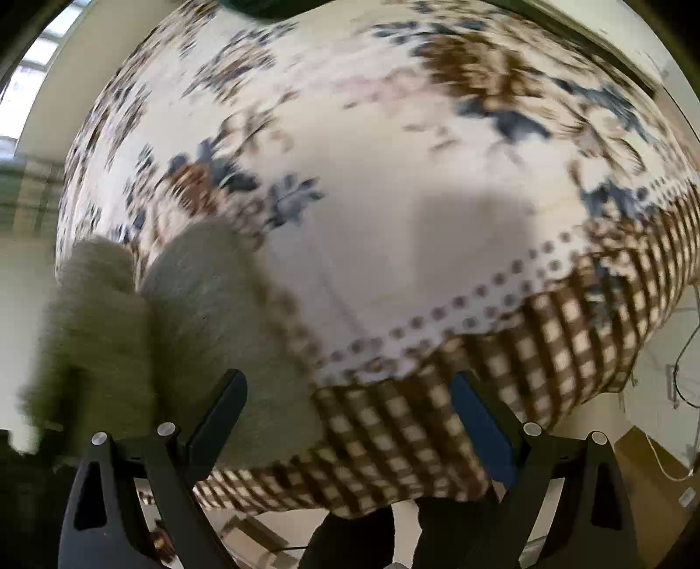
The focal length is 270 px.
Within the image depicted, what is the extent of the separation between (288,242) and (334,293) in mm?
75

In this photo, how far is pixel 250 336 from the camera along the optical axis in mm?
246

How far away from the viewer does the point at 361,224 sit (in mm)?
249

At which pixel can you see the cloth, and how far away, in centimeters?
[394, 429], 23.8 centimeters

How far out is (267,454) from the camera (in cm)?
21.9

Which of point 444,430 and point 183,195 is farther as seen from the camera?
point 183,195

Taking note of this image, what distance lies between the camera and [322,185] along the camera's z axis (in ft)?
0.858

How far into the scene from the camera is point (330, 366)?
0.259 metres

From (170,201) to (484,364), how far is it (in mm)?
480

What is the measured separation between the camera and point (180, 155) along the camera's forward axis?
1.133ft

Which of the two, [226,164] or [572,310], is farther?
[226,164]

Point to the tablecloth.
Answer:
(394, 175)

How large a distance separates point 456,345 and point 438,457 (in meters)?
0.122

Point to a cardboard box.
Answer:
[648,482]

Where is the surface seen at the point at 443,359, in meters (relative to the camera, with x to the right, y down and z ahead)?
(0.084, 0.056, 0.224)

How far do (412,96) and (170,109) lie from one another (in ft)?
1.686

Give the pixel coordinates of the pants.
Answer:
(131, 333)

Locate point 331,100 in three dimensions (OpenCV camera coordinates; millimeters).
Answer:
(-21, -236, 262)

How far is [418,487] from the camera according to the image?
0.245m

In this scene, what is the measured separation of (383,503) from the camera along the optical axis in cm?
25.4
